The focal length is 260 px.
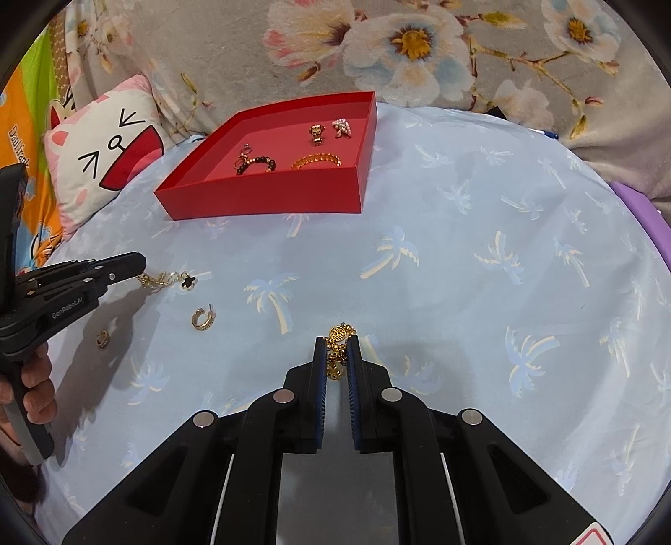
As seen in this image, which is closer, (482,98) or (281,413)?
(281,413)

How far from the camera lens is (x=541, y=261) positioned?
0.165m

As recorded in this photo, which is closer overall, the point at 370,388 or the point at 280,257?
the point at 370,388

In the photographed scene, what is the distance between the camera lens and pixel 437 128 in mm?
301

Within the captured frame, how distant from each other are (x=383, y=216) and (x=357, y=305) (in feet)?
0.310

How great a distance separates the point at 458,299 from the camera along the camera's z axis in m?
0.156

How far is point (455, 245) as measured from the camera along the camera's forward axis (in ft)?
0.614

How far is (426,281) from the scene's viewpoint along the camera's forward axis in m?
0.169

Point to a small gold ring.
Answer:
(102,338)

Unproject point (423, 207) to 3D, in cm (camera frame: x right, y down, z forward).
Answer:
(7.8, -6.8, 22.1)

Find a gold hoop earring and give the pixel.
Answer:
(204,320)

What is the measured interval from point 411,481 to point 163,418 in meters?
0.154

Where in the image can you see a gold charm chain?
[338, 336]

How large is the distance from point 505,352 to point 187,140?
0.765m

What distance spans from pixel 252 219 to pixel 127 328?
0.163 m

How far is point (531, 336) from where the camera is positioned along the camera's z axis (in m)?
0.129

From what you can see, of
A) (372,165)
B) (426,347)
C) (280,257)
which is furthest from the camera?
(372,165)

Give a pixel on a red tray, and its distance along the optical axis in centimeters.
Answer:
[269, 201], 23.2 centimeters

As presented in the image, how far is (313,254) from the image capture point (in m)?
0.200

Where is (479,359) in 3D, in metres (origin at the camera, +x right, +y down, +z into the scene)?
(0.081, 0.044, 0.127)

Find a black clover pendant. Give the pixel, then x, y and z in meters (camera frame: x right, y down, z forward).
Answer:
[188,283], at (-0.128, 0.002, 0.197)

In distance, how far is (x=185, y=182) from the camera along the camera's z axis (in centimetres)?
28.9
